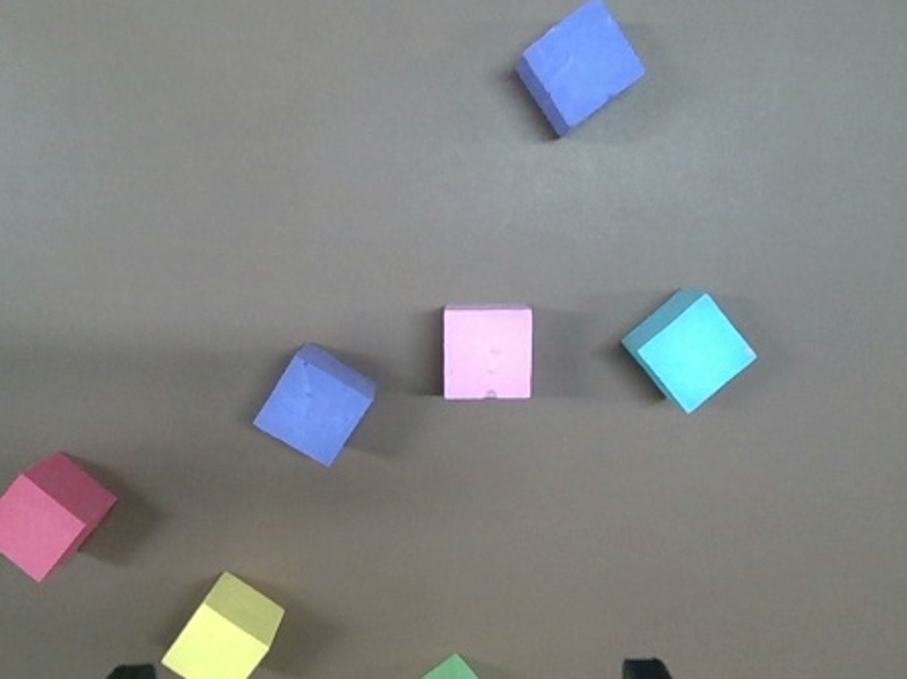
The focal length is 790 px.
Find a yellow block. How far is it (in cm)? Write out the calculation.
Location: (225, 641)
Edge pixels: (195, 616), (259, 662)
Apparent span = sqrt((259 - 195)^2 + (662 - 616)^2) = 79 px
Actual span ≈ 5.8 cm
Distance = focal length * actual span / apparent span = 790 * 5.8 / 79 = 58.0 cm
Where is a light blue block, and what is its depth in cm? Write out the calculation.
Location: (687, 345)
Edge pixels: (653, 378), (727, 317)
Apparent span = sqrt((727 - 653)^2 + (378 - 317)^2) = 96 px
Actual span ≈ 6.4 cm
Distance = focal length * actual span / apparent span = 790 * 6.4 / 96 = 52.7 cm
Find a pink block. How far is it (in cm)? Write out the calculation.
Location: (54, 504)
Edge pixels: (10, 557), (82, 471)
Apparent span = sqrt((82 - 10)^2 + (557 - 471)^2) = 112 px
Actual span ≈ 7.8 cm
Distance = focal length * actual span / apparent span = 790 * 7.8 / 112 = 55.0 cm
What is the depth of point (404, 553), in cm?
62.8
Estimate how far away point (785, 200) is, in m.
0.573
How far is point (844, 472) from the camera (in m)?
0.609
